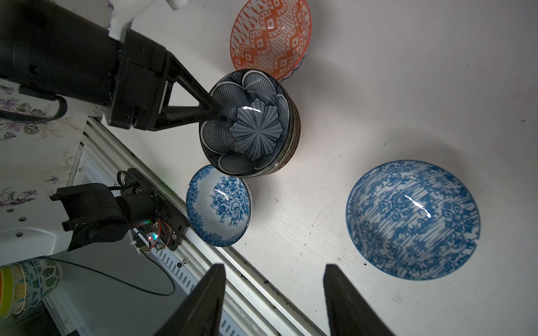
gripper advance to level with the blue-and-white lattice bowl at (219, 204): 207 millimeters.
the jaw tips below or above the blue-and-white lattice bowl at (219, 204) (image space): Below.
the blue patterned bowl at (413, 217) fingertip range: 222 millimeters.
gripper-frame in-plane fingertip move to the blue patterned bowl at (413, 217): Right by 175 millimeters; down by 67 millimeters.
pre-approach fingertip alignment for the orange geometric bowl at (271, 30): Right by 0 millimeters; up by 133 millimeters.
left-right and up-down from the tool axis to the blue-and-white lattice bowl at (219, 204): Left by 91 millimeters; down by 117 millimeters.
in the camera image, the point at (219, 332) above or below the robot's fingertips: Below.
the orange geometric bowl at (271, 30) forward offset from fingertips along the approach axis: 284 millimeters.
